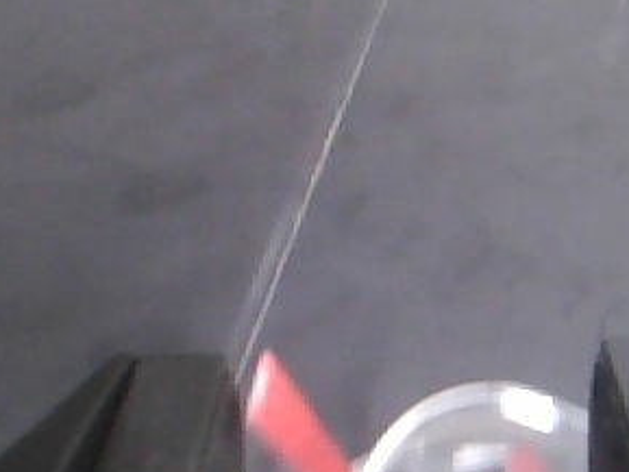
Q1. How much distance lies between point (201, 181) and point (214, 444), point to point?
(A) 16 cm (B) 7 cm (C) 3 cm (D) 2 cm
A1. A

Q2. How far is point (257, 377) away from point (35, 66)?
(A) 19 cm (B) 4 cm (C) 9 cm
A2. C

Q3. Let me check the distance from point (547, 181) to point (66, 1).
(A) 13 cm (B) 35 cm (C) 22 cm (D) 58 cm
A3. A

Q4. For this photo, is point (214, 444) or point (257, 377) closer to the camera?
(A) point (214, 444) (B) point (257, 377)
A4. A

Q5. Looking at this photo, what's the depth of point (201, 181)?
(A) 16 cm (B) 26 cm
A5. B

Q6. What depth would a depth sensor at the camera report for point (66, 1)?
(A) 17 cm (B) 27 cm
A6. B

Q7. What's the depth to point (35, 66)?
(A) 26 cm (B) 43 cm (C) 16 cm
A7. A

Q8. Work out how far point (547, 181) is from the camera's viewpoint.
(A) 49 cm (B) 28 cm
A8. B

